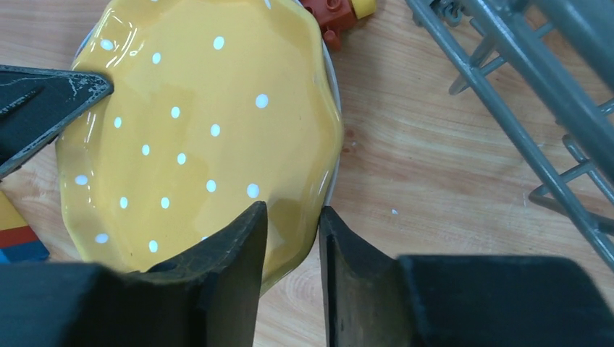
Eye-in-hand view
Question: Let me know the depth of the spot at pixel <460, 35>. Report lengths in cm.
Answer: 18.4 cm

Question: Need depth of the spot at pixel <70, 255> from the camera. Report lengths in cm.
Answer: 29.0 cm

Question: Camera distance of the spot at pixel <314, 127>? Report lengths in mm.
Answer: 145 mm

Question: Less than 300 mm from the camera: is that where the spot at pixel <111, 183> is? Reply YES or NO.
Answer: YES

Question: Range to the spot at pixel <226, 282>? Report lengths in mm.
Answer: 78 mm

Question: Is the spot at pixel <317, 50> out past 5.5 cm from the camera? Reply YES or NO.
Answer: YES

